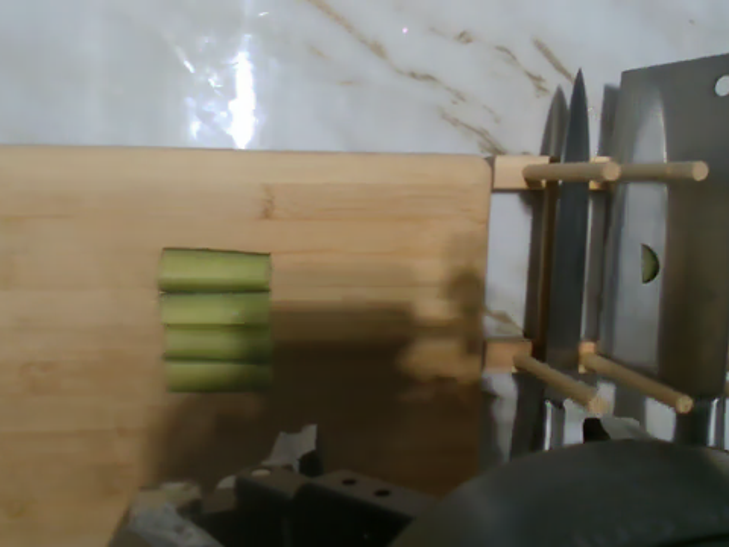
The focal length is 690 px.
What's the z-distance of the cleaver at (659, 228) from the camera in inches? Roughly is fine. Digits only.
15
Could you tell me how far apart the cleaver at (659, 228) and the point at (362, 414) really are in inches? Roughly is fine. Digits only.
8
Looking at this photo, what's the depth of the point at (198, 424) in inches? Roughly is fine. Digits only.
15
Find out if the point at (357, 249) is farther than 12 inches from the camera
Answer yes or no.
yes
